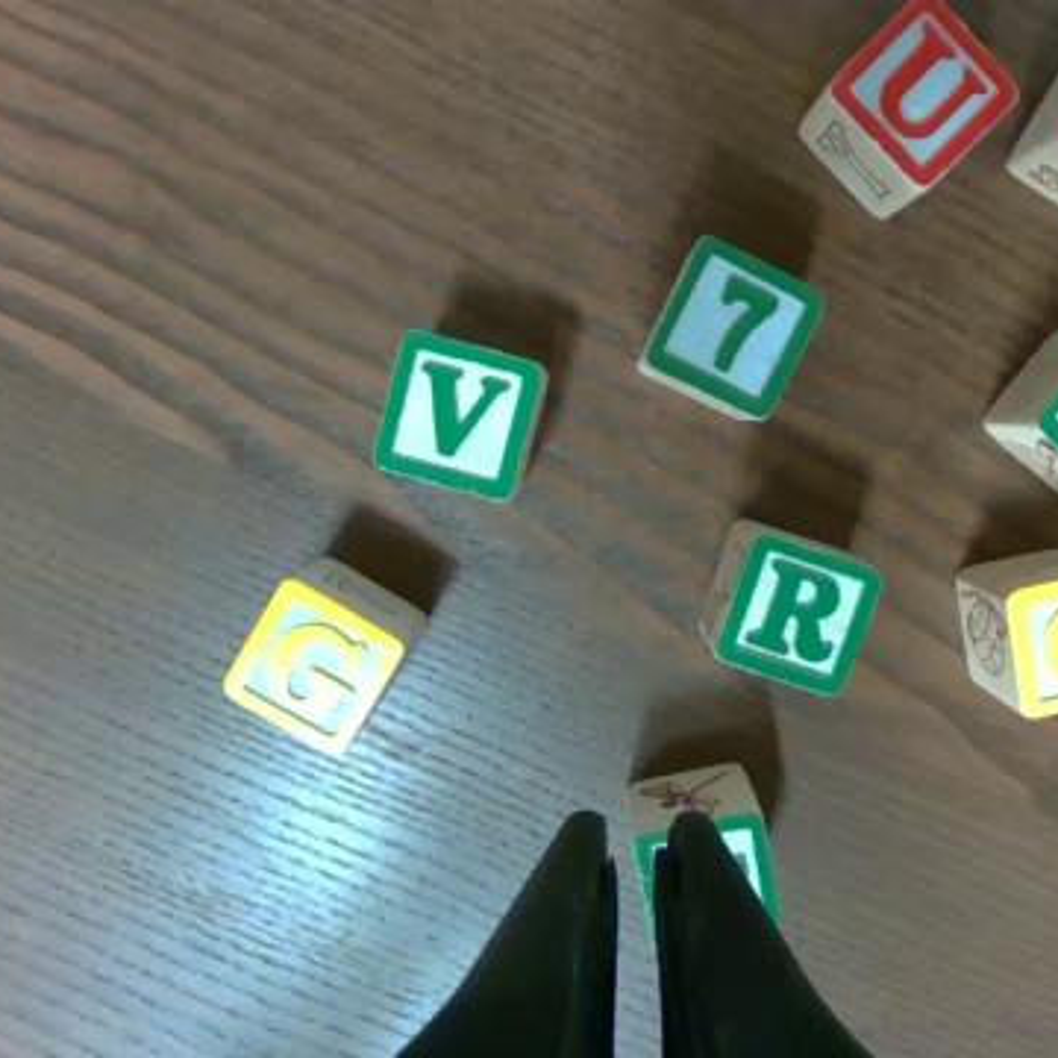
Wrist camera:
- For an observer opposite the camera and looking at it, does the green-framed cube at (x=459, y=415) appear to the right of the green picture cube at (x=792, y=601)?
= yes
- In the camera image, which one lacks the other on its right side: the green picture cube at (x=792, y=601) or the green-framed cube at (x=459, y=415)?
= the green picture cube
